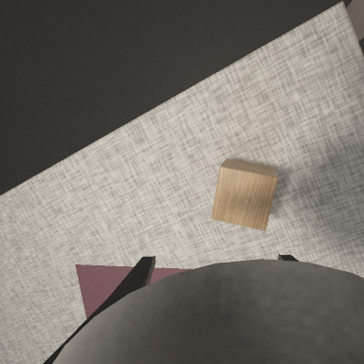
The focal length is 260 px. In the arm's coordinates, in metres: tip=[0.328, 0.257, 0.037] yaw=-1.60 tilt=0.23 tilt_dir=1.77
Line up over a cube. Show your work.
Cube: pixel (245, 193)
Spot straight below the gripper: (234, 197)
Error right in the image ≈ 0.009 m
Error up in the image ≈ 0.004 m
Image right, in the arm's axes = (cos(yaw), sin(yaw)) = (cos(-1.60), sin(-1.60)) = (-0.029, -1.000)
Image up, in the arm's axes = (-sin(yaw), cos(yaw)) = (1.000, -0.029)
Move = error right * image right + error up * image up = 0.009 * (-0.029, -1.000) + 0.004 * (1.000, -0.029) = (0.004, -0.009) m
Target = tip + move = (0.328, 0.257) + (0.004, -0.009) = (0.332, 0.248) m
Distance to move = sqrt(0.004^2 + (-0.009)^2) = 0.010 m
Lined up before the move (within 0.02 m)? 0.010 < 0.02, so yes
